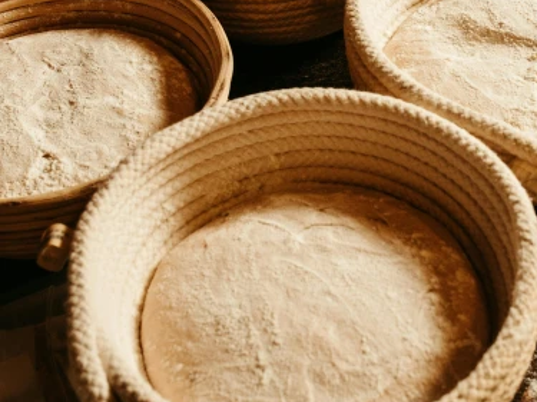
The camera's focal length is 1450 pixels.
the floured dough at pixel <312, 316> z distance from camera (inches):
28.1
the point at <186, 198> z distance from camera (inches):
30.1
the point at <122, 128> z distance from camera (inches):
32.8
